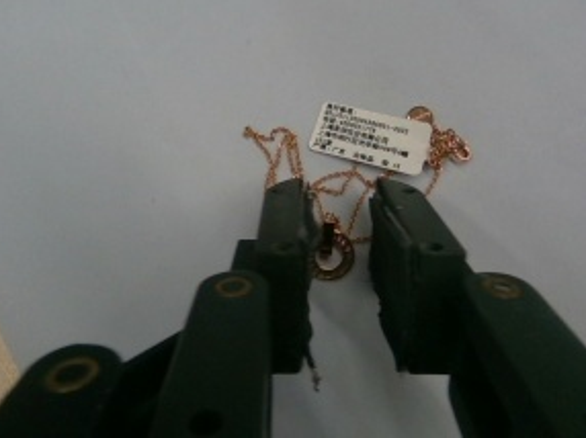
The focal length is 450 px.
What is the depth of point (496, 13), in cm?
13.2
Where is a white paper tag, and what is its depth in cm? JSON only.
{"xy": [373, 138], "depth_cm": 12.0}
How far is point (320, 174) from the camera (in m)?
0.119
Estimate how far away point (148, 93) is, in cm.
12.7
